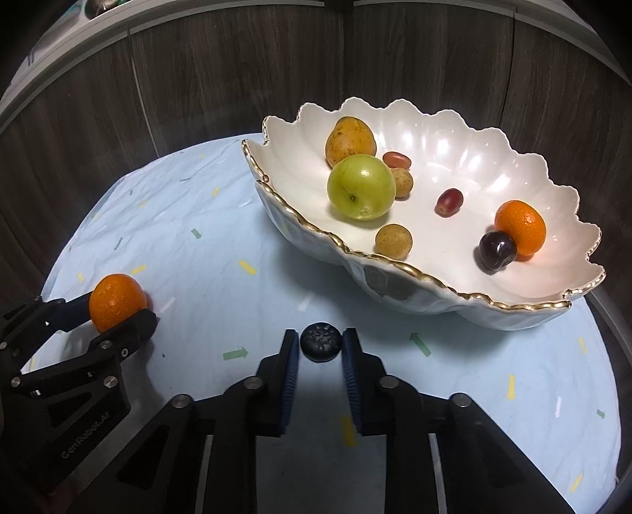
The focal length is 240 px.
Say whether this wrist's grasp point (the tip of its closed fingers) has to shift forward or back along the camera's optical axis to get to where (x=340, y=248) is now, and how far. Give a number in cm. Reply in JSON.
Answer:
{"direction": "back", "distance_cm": 4.4}

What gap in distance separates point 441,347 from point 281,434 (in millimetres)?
96

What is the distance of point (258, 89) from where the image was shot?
378 millimetres

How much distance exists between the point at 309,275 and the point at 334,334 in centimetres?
4.8

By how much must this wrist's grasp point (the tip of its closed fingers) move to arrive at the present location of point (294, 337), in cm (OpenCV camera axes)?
(-1.3, -0.5, -1.7)

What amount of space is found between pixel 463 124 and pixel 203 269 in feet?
1.03

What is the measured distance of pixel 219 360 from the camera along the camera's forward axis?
4.70 inches

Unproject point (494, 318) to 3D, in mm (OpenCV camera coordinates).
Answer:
(69, 18, 77)

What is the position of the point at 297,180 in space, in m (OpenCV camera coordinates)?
(-0.018, -0.072, 0.182)

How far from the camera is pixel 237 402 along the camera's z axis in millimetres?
67

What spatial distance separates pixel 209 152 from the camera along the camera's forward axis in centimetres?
29.8

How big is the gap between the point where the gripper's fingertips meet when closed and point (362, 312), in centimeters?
2.8

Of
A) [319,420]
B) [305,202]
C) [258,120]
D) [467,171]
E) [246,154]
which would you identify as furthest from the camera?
[258,120]

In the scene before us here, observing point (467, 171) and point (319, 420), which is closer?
point (319, 420)

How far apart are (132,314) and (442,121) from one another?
351mm

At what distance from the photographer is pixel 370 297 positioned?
5.60 inches

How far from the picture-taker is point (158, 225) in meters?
0.20

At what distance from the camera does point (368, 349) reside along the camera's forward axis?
122mm

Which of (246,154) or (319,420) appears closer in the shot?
(319,420)

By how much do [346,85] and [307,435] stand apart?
635 millimetres

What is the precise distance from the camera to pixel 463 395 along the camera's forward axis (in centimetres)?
6.6

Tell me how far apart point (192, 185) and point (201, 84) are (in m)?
0.26

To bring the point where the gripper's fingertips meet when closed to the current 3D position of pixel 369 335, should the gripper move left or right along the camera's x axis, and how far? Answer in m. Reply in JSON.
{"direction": "right", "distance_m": 0.026}

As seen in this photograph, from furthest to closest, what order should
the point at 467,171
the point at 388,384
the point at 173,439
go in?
the point at 467,171, the point at 388,384, the point at 173,439

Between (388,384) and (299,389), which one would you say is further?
(299,389)

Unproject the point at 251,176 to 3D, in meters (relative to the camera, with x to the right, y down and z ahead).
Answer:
(-0.073, -0.101, 0.238)

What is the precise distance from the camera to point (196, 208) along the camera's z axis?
208 mm
